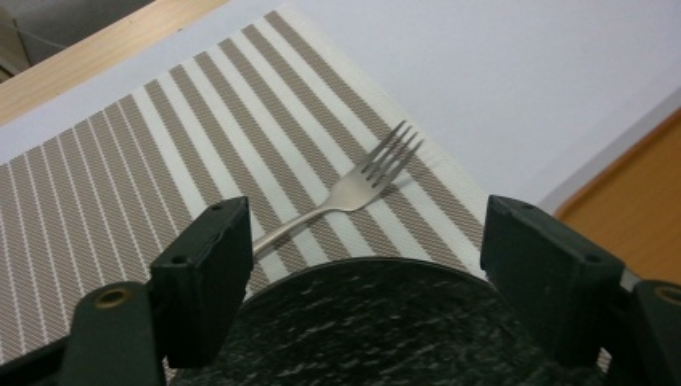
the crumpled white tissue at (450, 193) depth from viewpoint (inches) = Not in the image.
black round plate in view = Yes.
the spot at (463, 151) depth value (inches) = 8
estimated depth of the silver fork (inches) = 8
pixel of the striped placemat = (161, 151)
closer to viewer the spot at (326, 118) vs the spot at (209, 325) = spot at (209, 325)
